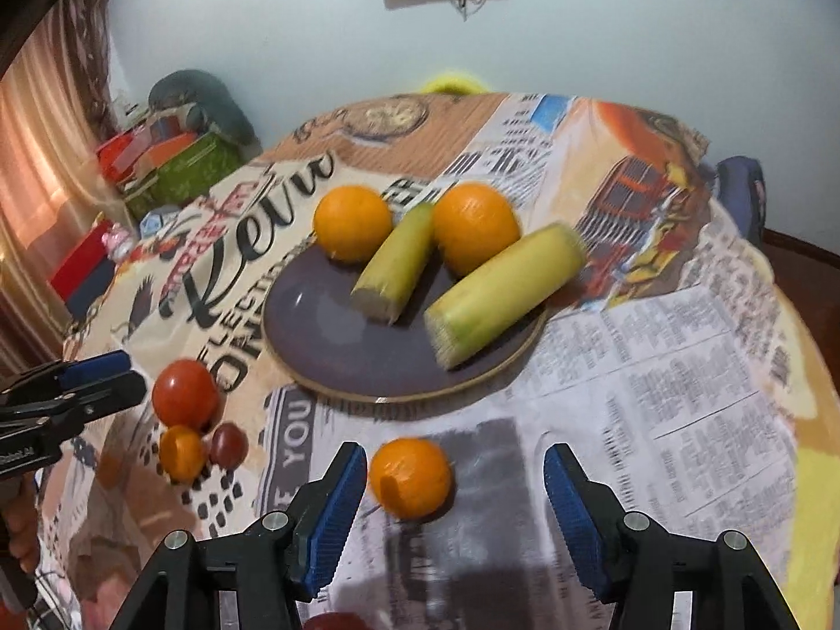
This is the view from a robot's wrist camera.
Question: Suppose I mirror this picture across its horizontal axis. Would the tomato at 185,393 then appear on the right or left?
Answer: left

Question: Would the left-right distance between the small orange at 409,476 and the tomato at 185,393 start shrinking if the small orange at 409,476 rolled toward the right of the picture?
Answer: no

